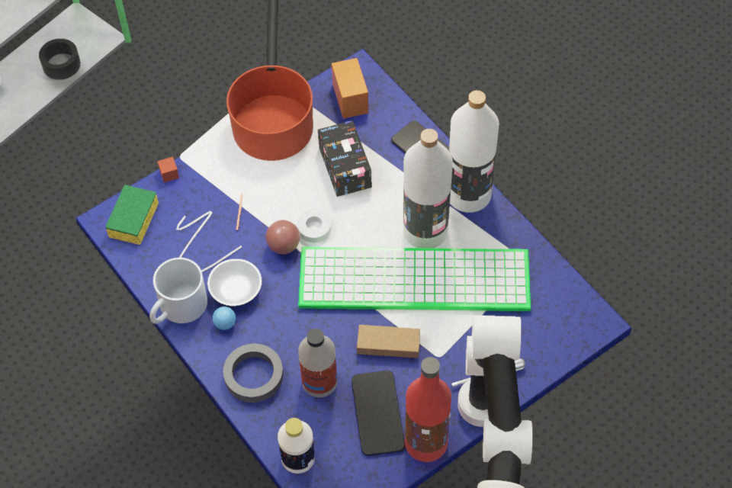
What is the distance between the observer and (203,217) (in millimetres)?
2814

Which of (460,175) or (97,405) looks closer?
(460,175)

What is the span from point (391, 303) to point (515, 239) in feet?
0.927

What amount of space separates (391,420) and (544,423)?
2.680ft

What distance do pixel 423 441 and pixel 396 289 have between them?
0.350 metres

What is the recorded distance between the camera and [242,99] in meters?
2.929

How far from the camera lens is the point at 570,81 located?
3815 mm

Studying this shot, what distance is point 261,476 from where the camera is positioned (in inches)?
127.48

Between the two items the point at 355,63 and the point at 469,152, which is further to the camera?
the point at 355,63

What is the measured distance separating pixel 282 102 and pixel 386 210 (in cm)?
33.7

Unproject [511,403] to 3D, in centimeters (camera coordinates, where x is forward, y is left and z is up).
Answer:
(218.1, -22.0, -24.2)

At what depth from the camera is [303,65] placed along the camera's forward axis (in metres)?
3.854

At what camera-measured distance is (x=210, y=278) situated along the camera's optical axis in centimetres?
270.6

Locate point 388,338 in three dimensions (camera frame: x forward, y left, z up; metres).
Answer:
(2.638, -0.041, -0.173)

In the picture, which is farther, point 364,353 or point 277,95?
point 277,95

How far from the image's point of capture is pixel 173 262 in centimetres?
266.8

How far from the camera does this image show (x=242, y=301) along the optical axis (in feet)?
8.868
